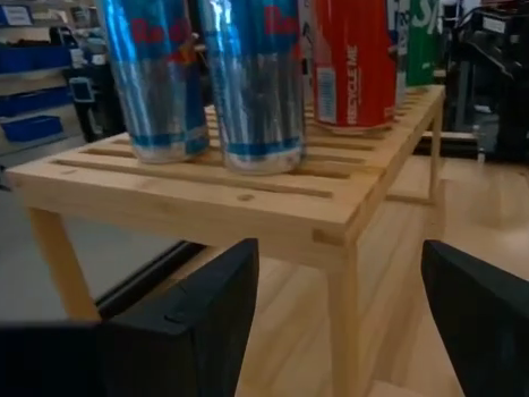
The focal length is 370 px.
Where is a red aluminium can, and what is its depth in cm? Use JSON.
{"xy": [355, 45], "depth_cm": 24.7}
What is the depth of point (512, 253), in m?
0.413
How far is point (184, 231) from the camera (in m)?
0.198
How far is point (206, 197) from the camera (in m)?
0.188
